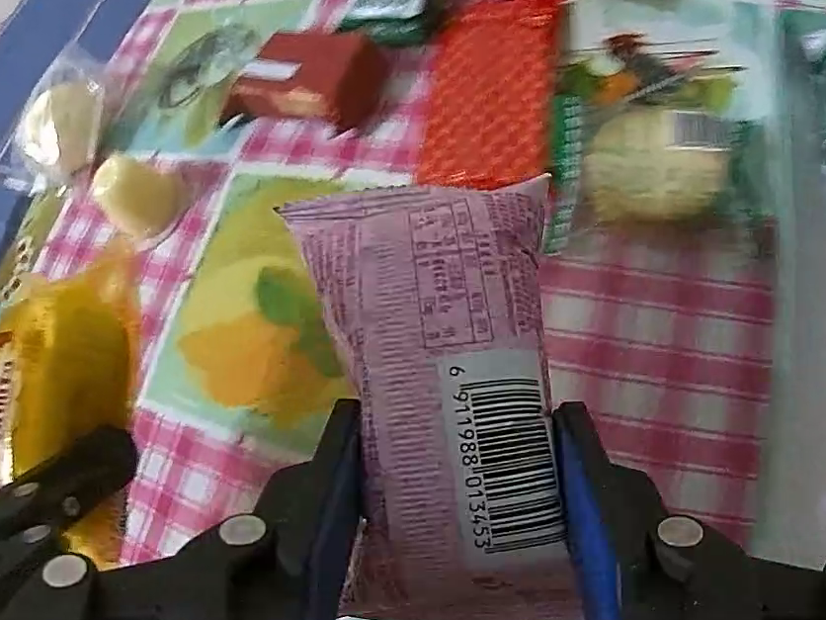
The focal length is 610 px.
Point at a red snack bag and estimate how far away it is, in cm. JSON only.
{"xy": [488, 119], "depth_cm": 24.4}
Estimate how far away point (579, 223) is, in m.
0.22
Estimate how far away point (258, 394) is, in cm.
22.6
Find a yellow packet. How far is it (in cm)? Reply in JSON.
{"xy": [65, 346], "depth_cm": 14.1}
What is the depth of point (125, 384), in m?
0.16
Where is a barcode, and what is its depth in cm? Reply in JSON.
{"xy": [510, 417], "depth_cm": 10.2}
